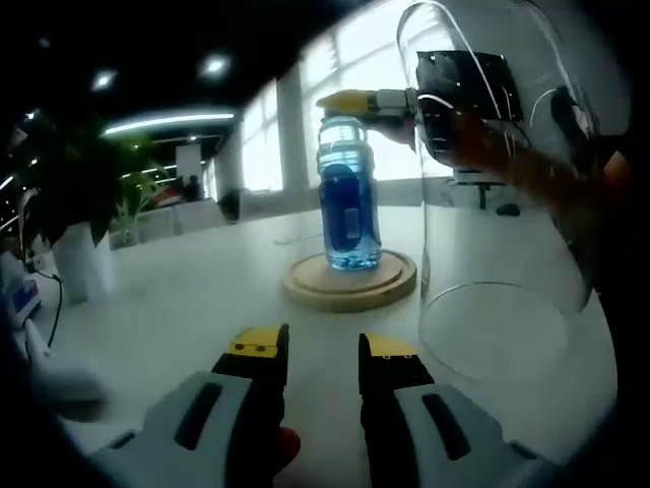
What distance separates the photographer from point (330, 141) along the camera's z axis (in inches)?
8.76

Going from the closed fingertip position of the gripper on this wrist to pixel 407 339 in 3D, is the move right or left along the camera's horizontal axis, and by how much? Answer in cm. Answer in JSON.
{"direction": "right", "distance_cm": 6.3}

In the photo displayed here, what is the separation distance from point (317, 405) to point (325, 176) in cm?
21.8

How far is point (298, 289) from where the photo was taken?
0.233 metres

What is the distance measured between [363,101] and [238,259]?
0.377 metres

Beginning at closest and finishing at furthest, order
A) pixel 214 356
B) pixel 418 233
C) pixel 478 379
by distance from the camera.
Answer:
1. pixel 478 379
2. pixel 214 356
3. pixel 418 233

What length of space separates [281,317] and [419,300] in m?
0.142

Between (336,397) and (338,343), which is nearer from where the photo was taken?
(336,397)

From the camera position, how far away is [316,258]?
1.079 feet

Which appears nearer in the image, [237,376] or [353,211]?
[237,376]

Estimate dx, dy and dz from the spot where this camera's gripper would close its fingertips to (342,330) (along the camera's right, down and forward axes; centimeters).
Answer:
(1.3, 2.9, 4.7)

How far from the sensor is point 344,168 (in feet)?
0.744

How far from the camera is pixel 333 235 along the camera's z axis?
0.833 ft

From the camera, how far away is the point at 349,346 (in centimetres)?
15.1

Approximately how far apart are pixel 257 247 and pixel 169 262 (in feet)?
0.825

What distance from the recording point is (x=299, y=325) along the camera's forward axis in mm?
184

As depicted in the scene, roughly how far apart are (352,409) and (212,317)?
0.177 m

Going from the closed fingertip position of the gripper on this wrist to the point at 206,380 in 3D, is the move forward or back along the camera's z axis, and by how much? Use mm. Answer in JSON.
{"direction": "back", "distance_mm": 70}

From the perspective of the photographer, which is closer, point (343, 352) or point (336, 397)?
point (336, 397)

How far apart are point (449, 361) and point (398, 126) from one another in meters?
0.244

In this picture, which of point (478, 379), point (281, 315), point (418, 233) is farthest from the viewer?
point (418, 233)

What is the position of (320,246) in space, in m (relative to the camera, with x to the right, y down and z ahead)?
(-0.023, 0.020, 0.473)

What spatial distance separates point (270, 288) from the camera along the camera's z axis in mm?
273

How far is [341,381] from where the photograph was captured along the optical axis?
0.375 ft

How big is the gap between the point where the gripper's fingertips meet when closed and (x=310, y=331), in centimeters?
6.0

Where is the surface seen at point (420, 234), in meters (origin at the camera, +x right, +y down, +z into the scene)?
(0.219, -0.007, 0.493)

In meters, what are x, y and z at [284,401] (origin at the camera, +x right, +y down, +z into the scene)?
(-0.028, 0.098, 0.099)
